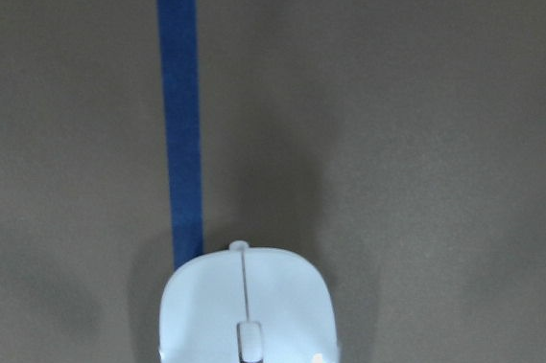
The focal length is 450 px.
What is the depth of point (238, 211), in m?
0.14
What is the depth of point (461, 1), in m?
0.12
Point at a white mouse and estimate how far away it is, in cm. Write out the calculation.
Pixel: (249, 337)
Edge pixels: (159, 323), (334, 323)
Span in the image = 334 − 159 = 175 px
Physical span ≈ 5.5 cm
Depth = focal length × physical span ÷ span in the image = 450 × 5.5 ÷ 175 = 14.1 cm
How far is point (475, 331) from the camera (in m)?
0.17
